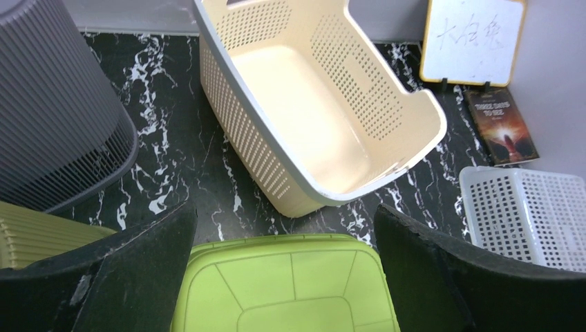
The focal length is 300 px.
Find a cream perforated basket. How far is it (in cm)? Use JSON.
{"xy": [328, 128], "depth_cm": 61.0}
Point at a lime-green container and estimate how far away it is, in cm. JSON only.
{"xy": [283, 283], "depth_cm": 41.3}
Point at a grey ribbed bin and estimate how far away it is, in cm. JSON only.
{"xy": [68, 131], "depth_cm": 31.8}
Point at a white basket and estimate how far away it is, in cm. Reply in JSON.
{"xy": [524, 204], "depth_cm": 56.6}
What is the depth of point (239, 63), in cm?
60.1
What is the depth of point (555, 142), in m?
0.721
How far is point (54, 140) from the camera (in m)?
0.315
